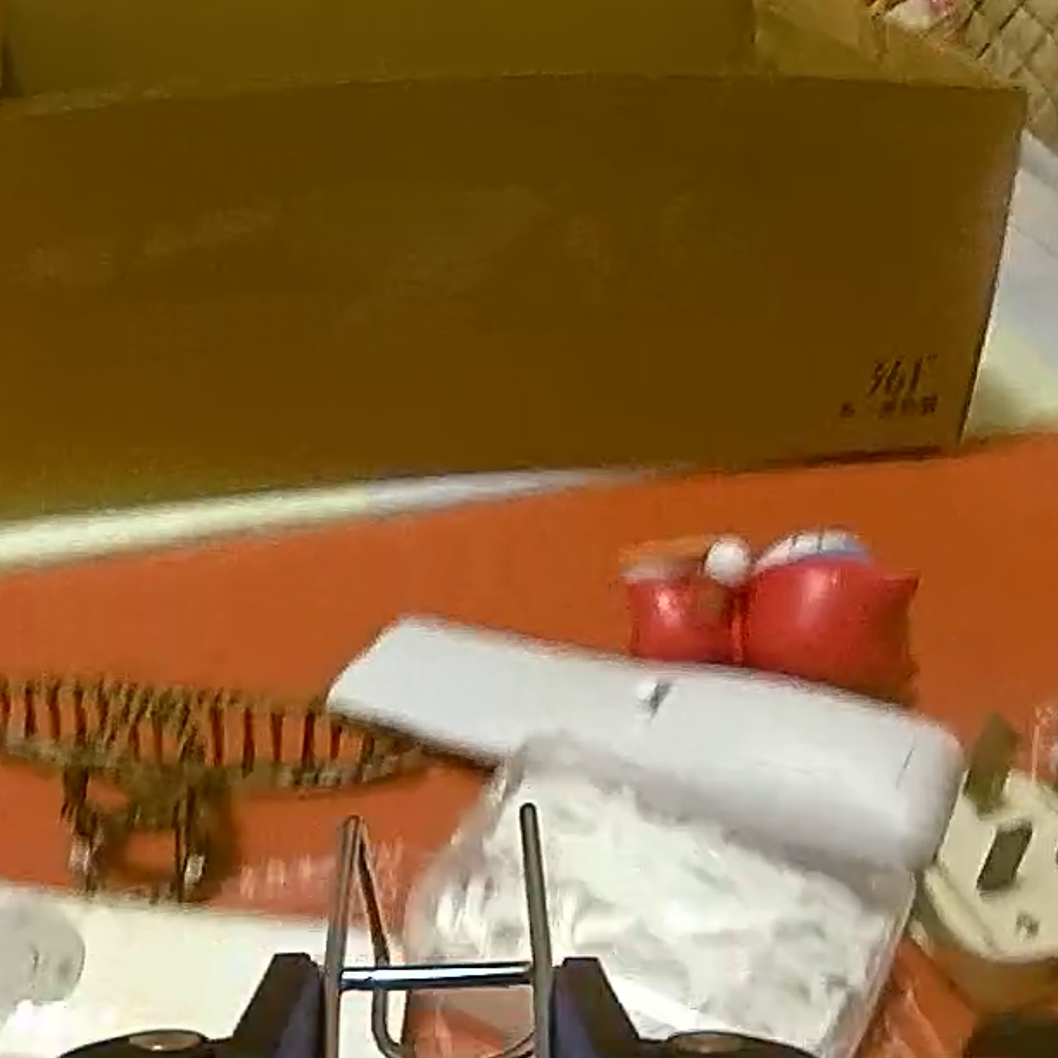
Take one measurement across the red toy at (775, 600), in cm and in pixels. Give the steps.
Real span ≈ 6.8 cm
Endpoints: (623, 576), (907, 622)
Span in the image = √((907 - 623)² + (622 - 576)²) = 288 px
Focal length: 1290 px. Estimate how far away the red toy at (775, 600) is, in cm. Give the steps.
Depth = focal length · real span / span in the image = 1290 · 6.8 / 288 = 30.5 cm
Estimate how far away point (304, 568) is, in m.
0.353
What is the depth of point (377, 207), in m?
0.319
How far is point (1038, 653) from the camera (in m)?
0.327
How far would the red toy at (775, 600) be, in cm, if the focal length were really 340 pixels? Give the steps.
Depth = focal length · real span / span in the image = 340 · 6.8 / 288 = 8.0 cm
